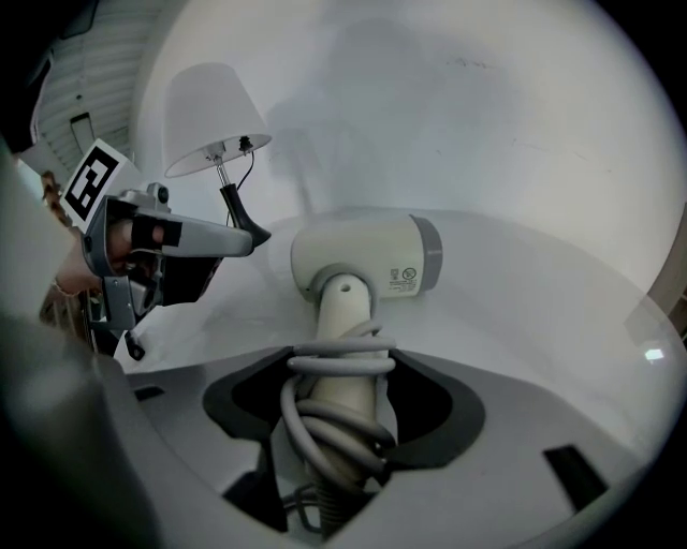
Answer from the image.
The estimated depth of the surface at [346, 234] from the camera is 11.5 centimetres.
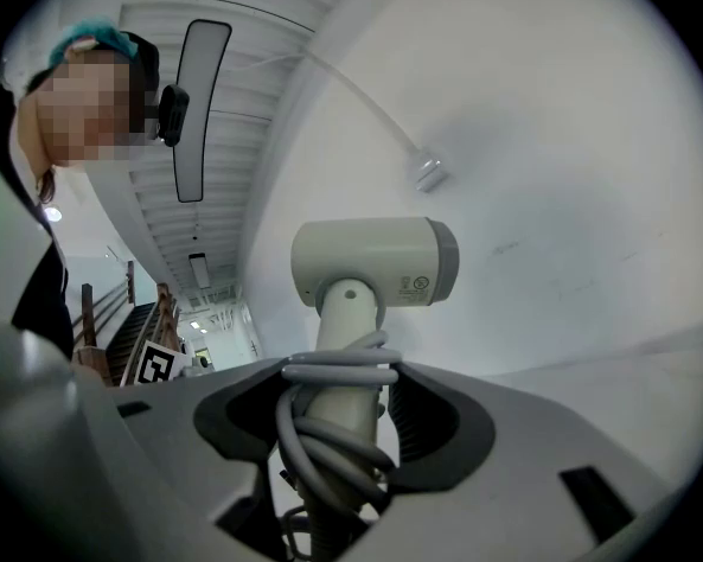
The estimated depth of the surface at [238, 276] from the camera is 339.1 centimetres.
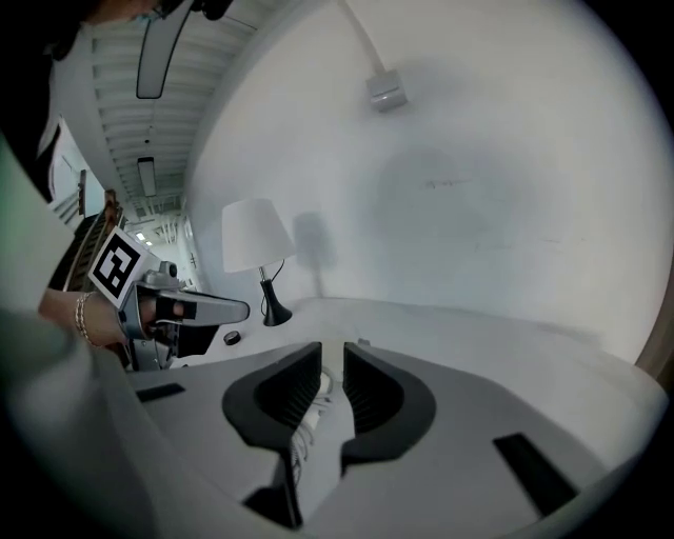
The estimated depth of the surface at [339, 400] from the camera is 21.5 centimetres.
